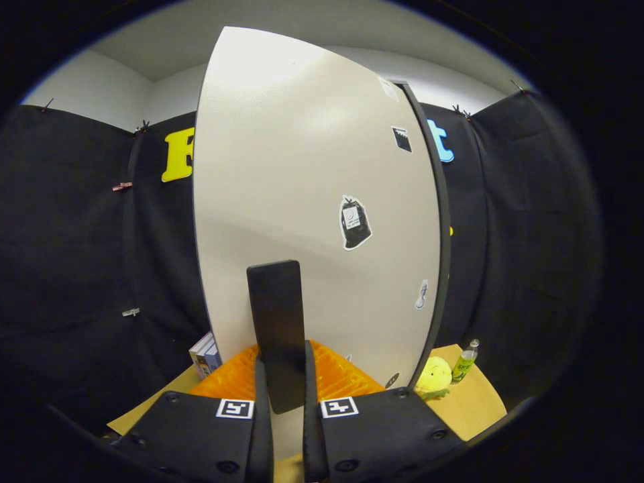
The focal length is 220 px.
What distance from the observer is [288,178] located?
0.16 metres

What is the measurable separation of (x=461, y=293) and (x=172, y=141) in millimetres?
1556

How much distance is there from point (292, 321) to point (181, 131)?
1.05 meters

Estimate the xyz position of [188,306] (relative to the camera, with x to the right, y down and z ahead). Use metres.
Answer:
(-0.547, 0.311, 0.758)

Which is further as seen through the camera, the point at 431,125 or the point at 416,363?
the point at 431,125

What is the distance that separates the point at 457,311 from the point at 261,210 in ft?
3.62

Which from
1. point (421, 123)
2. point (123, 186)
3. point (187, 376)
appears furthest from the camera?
point (123, 186)

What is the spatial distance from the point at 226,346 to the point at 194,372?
75.4 cm

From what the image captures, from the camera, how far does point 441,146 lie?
0.84m

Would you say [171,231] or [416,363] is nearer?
[416,363]

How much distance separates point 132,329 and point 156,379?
0.35 m

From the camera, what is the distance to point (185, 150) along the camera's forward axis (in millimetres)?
722

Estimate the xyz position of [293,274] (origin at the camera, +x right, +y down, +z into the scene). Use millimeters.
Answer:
(-16, 22, 126)

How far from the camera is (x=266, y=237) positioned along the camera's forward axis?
0.15 m

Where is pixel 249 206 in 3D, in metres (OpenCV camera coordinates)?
(-0.048, -0.027, 0.142)

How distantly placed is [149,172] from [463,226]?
1433 millimetres

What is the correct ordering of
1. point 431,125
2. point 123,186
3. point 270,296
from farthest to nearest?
point 431,125 → point 123,186 → point 270,296

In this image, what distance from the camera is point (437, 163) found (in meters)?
0.29

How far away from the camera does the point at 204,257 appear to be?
0.12 m

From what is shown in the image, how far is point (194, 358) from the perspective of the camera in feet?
1.43

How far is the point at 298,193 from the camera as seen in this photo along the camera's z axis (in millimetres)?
166

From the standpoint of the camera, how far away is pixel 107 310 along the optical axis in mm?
521

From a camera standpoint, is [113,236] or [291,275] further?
[113,236]
